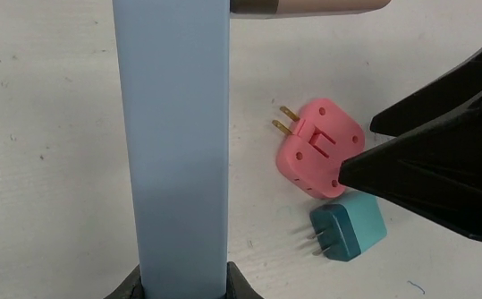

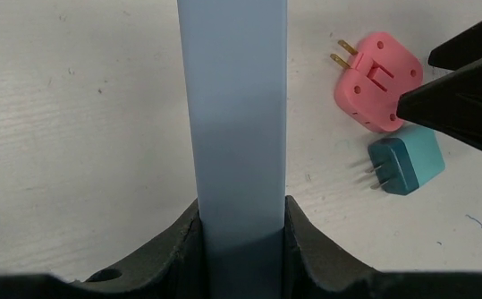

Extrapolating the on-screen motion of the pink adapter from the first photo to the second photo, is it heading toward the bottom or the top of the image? the top
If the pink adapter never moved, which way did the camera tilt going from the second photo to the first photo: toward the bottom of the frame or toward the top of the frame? toward the top of the frame
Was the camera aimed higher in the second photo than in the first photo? no
